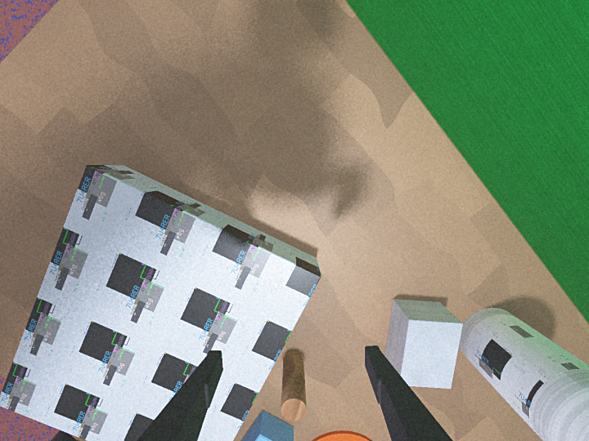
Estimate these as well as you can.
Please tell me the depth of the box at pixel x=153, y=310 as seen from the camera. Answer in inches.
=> 10 in, roughly.
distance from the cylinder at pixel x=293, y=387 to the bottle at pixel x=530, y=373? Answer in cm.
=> The distance is about 19 cm.
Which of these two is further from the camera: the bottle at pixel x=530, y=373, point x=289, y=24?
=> Point x=289, y=24 is deeper.
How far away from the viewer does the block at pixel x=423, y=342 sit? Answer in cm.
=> Approximately 28 cm.
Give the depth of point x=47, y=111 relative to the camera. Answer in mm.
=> Approximately 283 mm.
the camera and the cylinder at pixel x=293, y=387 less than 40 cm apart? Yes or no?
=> yes
